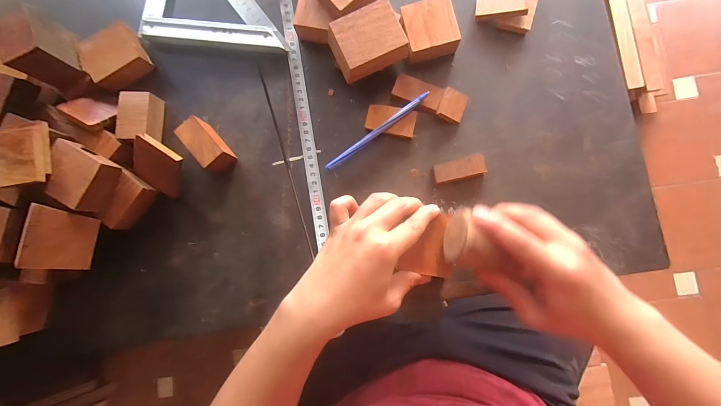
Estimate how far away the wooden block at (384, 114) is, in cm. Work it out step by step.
Edges: (366, 114), (415, 125)
True size ≈ 5.7 cm
Apparent size = √((415 − 366)² + (125 − 114)²) = 50 px
Focal length ≈ 320 px
Depth = focal length × true size / apparent size = 320 × 5.7 / 50 = 36.5 cm
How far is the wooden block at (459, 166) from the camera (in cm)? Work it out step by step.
Edges: (433, 174), (485, 163)
True size ≈ 5.9 cm
Apparent size = √((485 − 433)² + (174 − 163)²) = 53 px
Depth = focal length × true size / apparent size = 320 × 5.9 / 53 = 35.6 cm
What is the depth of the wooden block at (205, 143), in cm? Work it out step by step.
Edges: (185, 120), (226, 170)
True size ≈ 7.3 cm
Apparent size = √((226 − 185)² + (170 − 120)²) = 65 px
Depth = focal length × true size / apparent size = 320 × 7.3 / 65 = 35.9 cm
